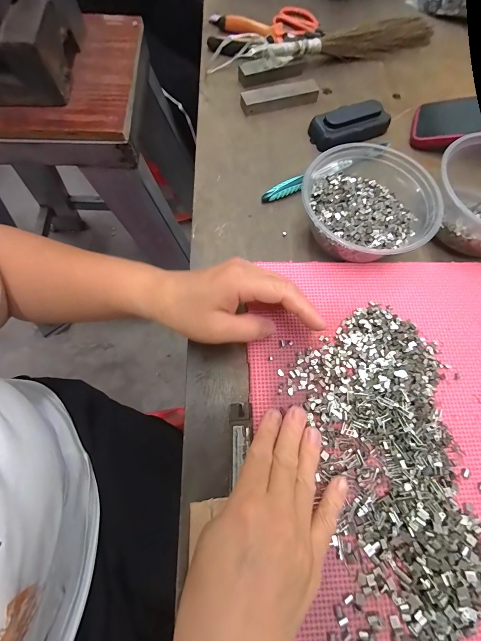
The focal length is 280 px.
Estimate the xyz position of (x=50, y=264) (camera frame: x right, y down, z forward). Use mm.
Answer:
(-173, -51, 254)

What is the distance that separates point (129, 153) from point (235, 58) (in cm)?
21.0

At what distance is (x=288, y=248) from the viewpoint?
12.67 inches

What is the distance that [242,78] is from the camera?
0.40m

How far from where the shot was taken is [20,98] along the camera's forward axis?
42.0 cm

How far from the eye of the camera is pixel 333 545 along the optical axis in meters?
0.21

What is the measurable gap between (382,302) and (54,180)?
107.8 cm

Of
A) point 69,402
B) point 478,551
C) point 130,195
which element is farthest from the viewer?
point 130,195

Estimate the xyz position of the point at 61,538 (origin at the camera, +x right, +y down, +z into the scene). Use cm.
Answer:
(-16.3, 19.9, 25.4)

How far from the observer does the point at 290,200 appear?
34.1 cm

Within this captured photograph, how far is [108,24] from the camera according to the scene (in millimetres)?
508

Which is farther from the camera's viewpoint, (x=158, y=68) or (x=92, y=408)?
(x=158, y=68)

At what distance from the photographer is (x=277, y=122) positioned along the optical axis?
0.40 m

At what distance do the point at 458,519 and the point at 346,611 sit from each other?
109 millimetres

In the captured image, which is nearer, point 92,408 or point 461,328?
point 461,328

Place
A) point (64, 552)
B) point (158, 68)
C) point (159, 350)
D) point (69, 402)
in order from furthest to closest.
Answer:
1. point (159, 350)
2. point (158, 68)
3. point (69, 402)
4. point (64, 552)

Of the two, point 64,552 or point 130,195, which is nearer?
point 64,552

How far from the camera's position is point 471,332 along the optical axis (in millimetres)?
276

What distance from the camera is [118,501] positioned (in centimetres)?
35.4

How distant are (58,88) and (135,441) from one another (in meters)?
0.54

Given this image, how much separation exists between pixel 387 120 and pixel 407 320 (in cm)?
28.5

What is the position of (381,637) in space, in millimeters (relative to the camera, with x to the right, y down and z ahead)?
(99, 223, 196)

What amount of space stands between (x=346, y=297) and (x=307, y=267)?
0.05m
